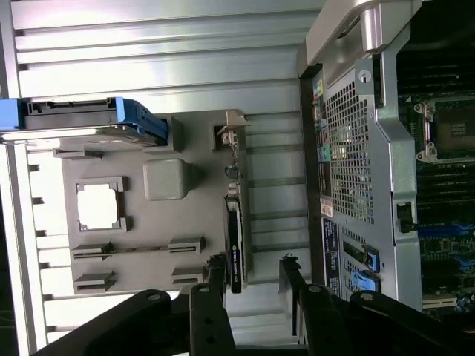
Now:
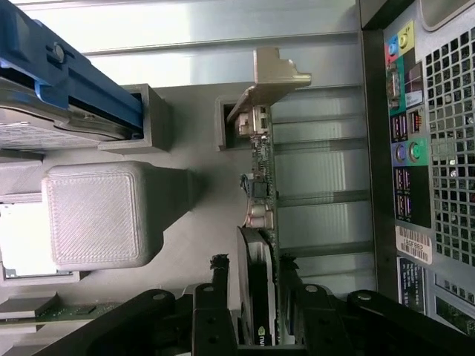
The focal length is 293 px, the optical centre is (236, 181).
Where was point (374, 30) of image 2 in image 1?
[306, 79]
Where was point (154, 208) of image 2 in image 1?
[184, 177]
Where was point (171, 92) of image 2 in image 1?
[181, 115]
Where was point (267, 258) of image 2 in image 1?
[237, 209]
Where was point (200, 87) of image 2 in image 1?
[199, 112]
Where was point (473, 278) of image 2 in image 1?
[343, 219]
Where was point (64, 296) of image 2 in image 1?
[114, 243]
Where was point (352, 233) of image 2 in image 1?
[295, 204]
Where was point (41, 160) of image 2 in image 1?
[101, 157]
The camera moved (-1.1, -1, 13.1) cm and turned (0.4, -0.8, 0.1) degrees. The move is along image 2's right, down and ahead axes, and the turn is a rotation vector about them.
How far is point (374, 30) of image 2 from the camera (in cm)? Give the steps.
In image 1: (306, 79)
Lens distortion: small
Corrected for the turn = (306, 79) rotated by (-0.4, 0.8, -0.1) degrees = (310, 81)
Disparity in x = 310 - 374 = -64 px
Pixels from centre = 310 - 236 = 74 px
Depth = (focal length * move right - pixels from centre * move ahead) / disparity = (293 * (-1.1) - 74 * 13.1) / (-64) = (-322.3 - 969.4) / (-64) = -1291.7 / (-64) = 20.2 cm
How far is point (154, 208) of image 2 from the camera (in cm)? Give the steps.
In image 1: (184, 177)
Lens distortion: small
Corrected for the turn = (184, 177) rotated by (-0.4, 0.8, -0.1) degrees = (188, 179)
Disparity in x = 188 - 154 = 34 px
Pixels from centre = 188 - 236 = -48 px
Depth = (focal length * move right - pixels from centre * move ahead) / disparity = (293 * (-1.1) - (-48) * 13.1) / 34 = (-322.3 - (-628.8)) / 34 = 306.5 / 34 = 9.0 cm
